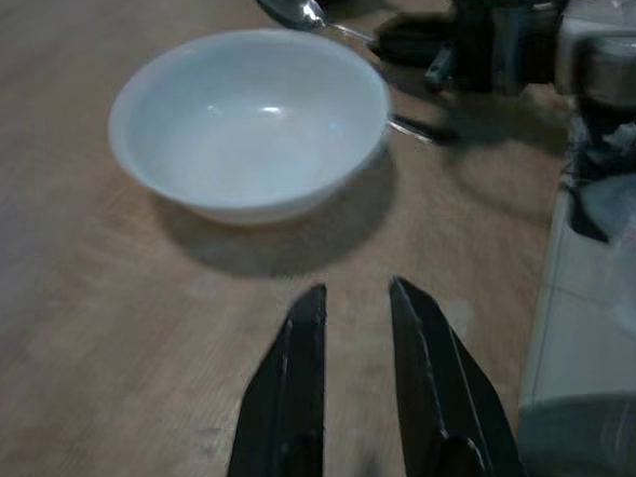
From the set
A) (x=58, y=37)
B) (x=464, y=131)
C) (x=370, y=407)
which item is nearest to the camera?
(x=370, y=407)

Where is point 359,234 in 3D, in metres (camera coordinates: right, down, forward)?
(0.023, -0.002, 0.244)

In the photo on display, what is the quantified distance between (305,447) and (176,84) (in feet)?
0.881

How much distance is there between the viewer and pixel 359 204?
257 mm

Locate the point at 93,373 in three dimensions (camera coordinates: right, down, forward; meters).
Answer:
(-0.102, 0.061, 0.198)

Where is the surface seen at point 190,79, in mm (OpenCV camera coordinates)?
(-84, -105, 288)

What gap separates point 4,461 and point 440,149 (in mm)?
275

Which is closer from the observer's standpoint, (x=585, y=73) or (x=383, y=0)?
(x=585, y=73)

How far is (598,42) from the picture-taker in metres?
0.230

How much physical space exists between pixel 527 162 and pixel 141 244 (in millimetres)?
236

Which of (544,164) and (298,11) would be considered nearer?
(544,164)

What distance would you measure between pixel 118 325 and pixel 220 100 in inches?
6.44

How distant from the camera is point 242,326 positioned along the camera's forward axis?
0.212m

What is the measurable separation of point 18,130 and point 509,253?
33.1 cm

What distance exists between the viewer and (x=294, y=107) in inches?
11.77

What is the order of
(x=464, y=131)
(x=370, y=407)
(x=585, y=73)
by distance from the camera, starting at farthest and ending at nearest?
(x=464, y=131) > (x=585, y=73) > (x=370, y=407)

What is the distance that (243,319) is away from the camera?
214mm

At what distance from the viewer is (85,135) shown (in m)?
0.302

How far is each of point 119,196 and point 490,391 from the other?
24.9 centimetres

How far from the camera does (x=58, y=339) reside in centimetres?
20.9

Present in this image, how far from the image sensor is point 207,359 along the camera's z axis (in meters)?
0.202

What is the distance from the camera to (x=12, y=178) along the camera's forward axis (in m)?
0.277

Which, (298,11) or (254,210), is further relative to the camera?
(298,11)
